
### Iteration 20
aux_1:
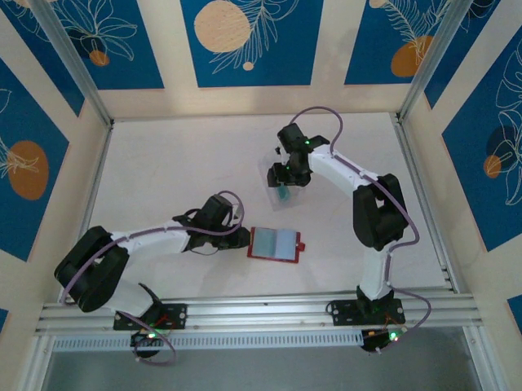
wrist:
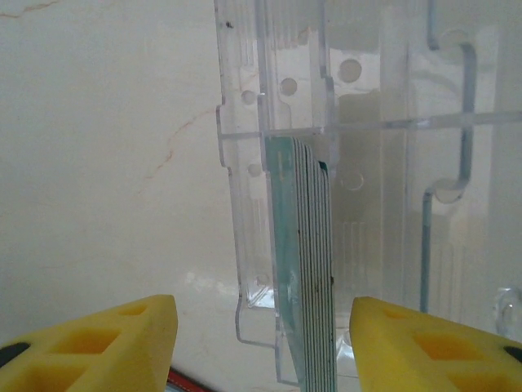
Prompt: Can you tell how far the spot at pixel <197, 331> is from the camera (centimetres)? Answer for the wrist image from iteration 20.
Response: 20.0

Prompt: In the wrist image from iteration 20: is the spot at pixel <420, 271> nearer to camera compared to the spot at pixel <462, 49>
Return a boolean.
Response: False


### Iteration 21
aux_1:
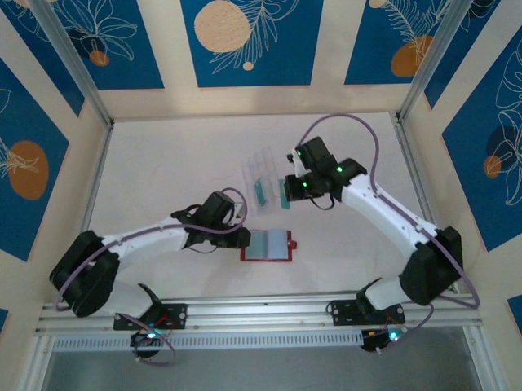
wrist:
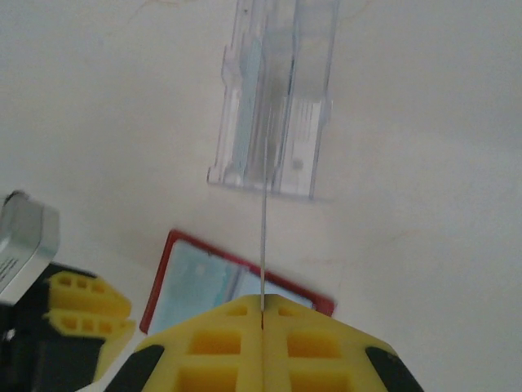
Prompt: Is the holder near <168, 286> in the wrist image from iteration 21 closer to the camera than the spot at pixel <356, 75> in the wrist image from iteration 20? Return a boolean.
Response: False

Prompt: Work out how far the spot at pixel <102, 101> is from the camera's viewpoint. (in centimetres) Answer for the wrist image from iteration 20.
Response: 18.4

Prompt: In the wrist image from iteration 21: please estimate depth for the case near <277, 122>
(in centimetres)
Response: 26.9

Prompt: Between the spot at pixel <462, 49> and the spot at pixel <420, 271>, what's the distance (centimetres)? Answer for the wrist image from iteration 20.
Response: 10.1

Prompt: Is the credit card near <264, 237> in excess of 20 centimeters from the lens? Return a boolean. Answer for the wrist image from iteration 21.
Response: True

